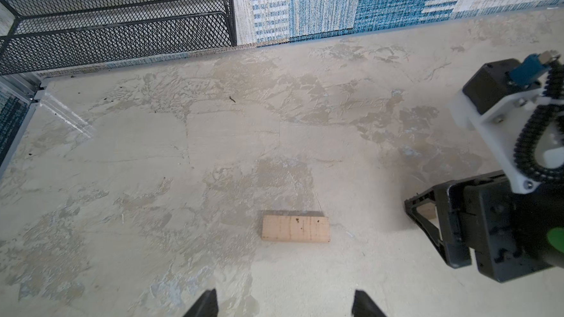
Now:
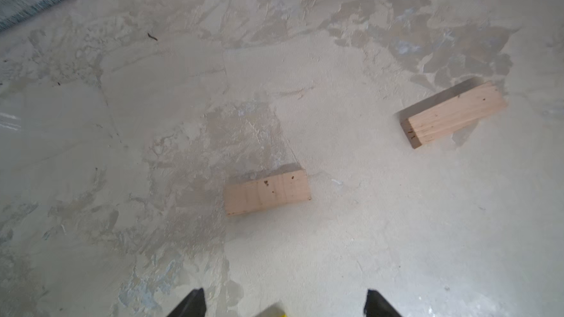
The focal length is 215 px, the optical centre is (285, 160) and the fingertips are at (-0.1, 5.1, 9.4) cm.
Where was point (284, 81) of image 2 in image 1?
[320, 152]
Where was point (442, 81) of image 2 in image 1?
[434, 181]
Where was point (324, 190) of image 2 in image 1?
[339, 239]
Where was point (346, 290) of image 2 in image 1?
out of view
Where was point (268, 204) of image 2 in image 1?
[296, 237]
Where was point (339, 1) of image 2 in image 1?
[366, 110]
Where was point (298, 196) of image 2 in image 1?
[320, 237]
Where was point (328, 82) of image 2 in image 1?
[352, 160]
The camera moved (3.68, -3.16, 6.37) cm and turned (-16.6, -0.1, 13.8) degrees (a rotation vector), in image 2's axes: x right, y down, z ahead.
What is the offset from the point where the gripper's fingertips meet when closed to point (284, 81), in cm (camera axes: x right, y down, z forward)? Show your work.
In image 1: (320, 152)
Lens distortion: small
Corrected for the turn = (320, 152) rotated by (16.6, 0.1, -13.8) degrees = (312, 79)
Disparity in x = 312 − 284 = 28 px
Pixels from centre = 312 − 285 = 27 px
Depth = (focal length × move right − pixels from centre × move ahead) ÷ disparity = (215 × 3.68 − 27 × 6.37) ÷ 28 = (791.2 − 171.99) ÷ 28 = 619.21 ÷ 28 = 22.1 cm
Right of the camera ≈ -0.1 cm
Down from the camera ≈ -7.5 cm
From the fingertips = (right, down, depth) − fingertips = (-0.1, -7.5, 22.1) − (-0.1, 5.1, 9.4) = (0.0, -12.6, 12.7) cm
Between the fingers? no
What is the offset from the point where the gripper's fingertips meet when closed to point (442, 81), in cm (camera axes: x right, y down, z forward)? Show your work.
In image 1: (434, 181)
Lens distortion: small
Corrected for the turn = (434, 181) rotated by (16.6, 0.1, -13.8) degrees = (433, 81)
Disparity in x = 433 − 442 = -9 px, too small to triangulate
Estimated depth ≈ 19.8 cm
Right of the camera ≈ 14.6 cm
Down from the camera ≈ -6.8 cm
From the fingertips = (right, down, depth) − fingertips = (14.6, -6.8, 19.8) − (-0.1, 5.1, 9.4) = (14.7, -11.9, 10.4) cm
Between the fingers? no
